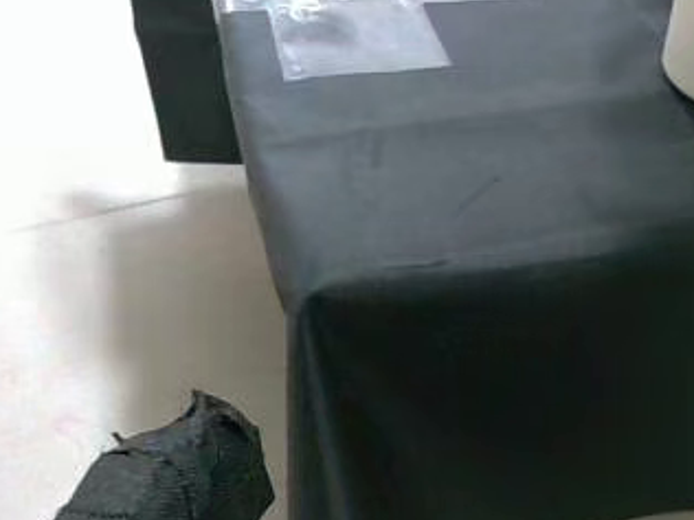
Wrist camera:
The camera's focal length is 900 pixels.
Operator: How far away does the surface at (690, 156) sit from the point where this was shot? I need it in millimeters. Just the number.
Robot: 256
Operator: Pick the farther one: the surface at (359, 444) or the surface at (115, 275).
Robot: surface at (115, 275)
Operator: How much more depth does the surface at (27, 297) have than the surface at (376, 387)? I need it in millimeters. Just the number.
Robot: 914
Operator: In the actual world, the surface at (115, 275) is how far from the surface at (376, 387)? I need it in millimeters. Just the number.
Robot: 983
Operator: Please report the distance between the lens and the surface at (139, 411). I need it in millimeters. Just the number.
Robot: 1008
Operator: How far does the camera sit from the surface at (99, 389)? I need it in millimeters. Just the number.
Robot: 1036
